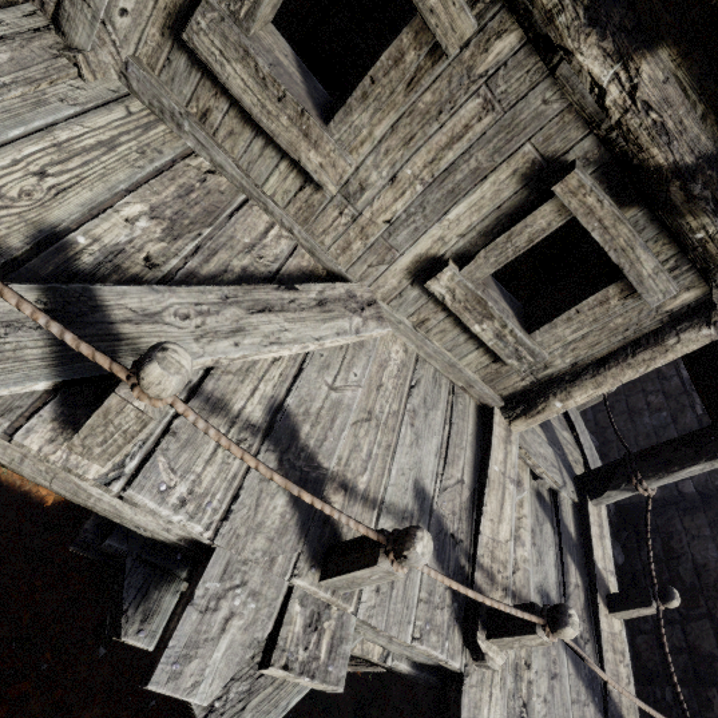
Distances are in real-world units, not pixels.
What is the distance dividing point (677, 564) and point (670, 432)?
323 centimetres

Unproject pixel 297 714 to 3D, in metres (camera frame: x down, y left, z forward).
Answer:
(3.51, 0.60, 4.50)

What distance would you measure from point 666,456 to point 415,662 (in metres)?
3.68

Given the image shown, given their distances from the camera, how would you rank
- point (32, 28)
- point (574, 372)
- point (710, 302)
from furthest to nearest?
1. point (574, 372)
2. point (710, 302)
3. point (32, 28)

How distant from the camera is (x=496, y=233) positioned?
3.24 metres

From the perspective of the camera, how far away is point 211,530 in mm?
2301

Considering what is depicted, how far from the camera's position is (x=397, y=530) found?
94.5 inches

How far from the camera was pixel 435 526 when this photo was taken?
11.4 ft

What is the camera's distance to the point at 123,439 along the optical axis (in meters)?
1.88

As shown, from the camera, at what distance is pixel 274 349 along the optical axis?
2890 mm

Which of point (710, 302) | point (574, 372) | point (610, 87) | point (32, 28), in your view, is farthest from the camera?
point (574, 372)

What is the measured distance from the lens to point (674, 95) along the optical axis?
2375mm

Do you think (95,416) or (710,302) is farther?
(710,302)

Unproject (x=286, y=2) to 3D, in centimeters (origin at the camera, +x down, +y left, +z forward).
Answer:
(-673, 135, 772)

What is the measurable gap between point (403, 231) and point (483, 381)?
1876 mm

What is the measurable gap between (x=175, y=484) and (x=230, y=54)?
265cm

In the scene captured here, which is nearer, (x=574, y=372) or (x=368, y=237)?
(x=368, y=237)

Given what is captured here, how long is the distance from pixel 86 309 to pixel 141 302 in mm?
272

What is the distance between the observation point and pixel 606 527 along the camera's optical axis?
5.52 metres

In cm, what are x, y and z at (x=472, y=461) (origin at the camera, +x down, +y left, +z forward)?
(97, -110, 412)

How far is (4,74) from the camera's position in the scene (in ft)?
7.88

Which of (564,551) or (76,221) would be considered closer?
(76,221)

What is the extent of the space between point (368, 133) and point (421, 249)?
38.4 inches
